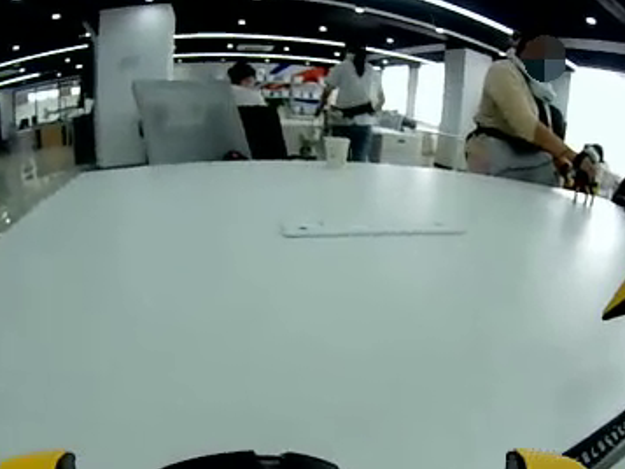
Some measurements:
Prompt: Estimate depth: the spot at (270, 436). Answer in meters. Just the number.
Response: 0.188

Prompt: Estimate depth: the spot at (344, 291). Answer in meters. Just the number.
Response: 0.361

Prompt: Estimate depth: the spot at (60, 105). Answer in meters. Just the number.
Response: 4.273

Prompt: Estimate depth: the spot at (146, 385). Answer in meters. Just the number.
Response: 0.212

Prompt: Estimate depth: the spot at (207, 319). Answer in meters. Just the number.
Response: 0.296

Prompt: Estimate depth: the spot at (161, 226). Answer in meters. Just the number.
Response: 0.507

